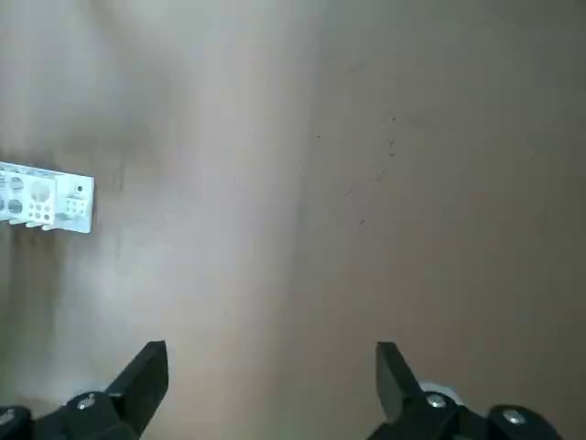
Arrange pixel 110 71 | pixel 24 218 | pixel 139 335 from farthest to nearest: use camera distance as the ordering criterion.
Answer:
1. pixel 139 335
2. pixel 110 71
3. pixel 24 218

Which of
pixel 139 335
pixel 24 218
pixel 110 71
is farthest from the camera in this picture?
pixel 139 335

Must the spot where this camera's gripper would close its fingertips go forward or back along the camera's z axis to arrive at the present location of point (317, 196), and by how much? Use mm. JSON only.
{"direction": "forward", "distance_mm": 429}

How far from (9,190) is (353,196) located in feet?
1.721

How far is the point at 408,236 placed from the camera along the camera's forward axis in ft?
1.911

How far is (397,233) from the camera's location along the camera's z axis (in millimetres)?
583

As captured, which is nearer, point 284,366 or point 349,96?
point 349,96

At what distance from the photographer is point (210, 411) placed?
25.94 inches

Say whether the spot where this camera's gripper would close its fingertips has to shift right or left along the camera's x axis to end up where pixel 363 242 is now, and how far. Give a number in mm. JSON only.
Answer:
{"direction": "right", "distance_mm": 123}

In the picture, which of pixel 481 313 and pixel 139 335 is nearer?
pixel 481 313

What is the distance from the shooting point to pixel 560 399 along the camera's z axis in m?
0.603

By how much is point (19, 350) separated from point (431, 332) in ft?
2.505

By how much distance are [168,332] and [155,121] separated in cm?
37.2

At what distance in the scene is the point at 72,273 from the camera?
640mm

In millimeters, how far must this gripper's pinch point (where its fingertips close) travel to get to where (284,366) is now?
520

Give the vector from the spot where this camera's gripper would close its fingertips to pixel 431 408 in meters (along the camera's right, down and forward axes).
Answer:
(0.045, -0.006, -0.063)

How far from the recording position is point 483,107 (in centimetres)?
54.4

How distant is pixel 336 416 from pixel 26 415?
643 mm

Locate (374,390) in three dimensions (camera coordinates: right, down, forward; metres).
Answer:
(0.143, 0.299, 0.626)

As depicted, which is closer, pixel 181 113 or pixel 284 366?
pixel 181 113

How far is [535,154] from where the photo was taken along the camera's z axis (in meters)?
0.548

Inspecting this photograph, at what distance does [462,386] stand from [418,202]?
13.16 inches

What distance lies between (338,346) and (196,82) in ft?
1.658

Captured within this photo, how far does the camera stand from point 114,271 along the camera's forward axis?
63.3 cm

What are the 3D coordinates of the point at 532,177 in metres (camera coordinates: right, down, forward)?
(0.375, -0.070, 0.553)

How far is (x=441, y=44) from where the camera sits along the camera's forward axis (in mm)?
536

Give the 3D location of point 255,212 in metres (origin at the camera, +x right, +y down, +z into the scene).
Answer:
(-0.066, -0.016, 0.597)
